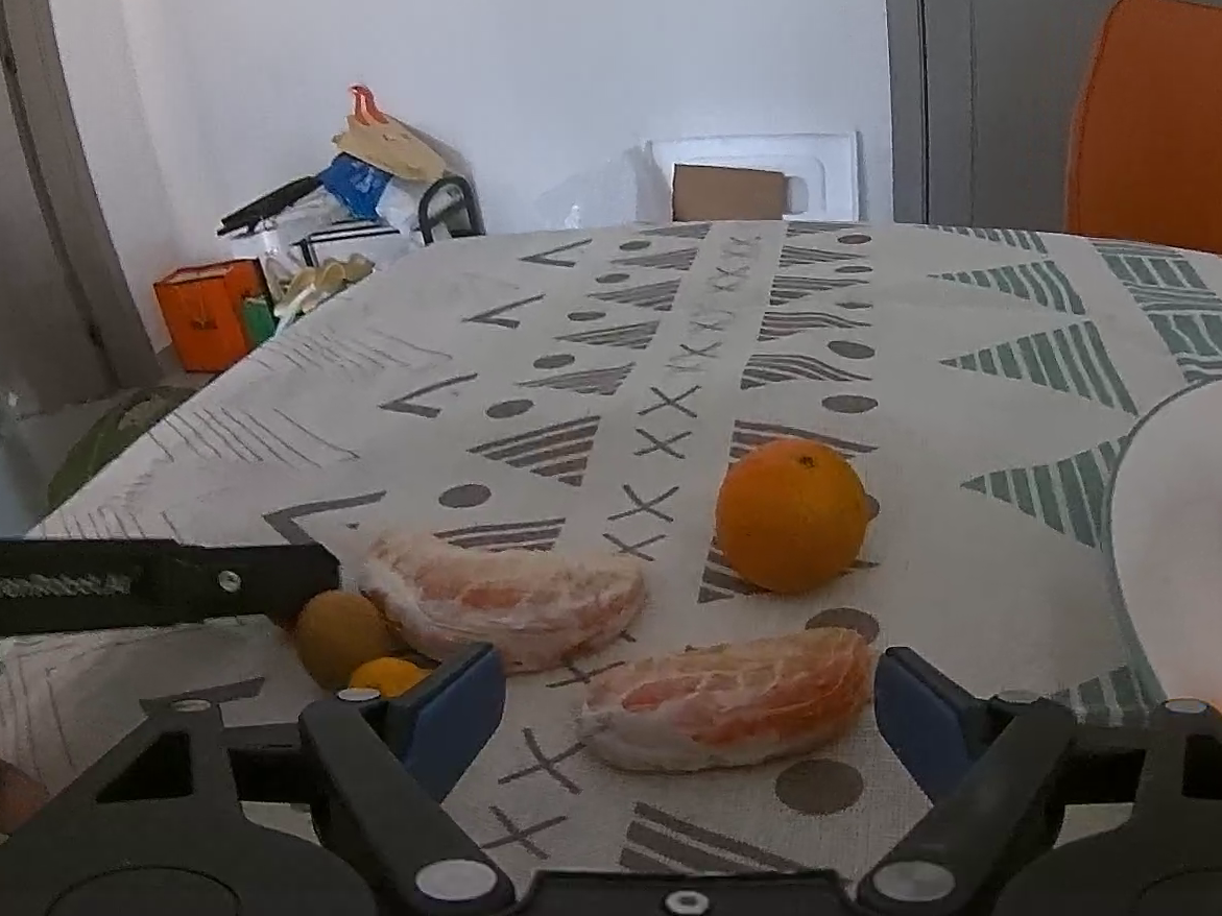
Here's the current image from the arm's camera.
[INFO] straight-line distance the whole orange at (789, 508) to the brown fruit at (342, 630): 4.7in
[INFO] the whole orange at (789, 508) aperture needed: 1.6in
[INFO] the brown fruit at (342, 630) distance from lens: 7.2in
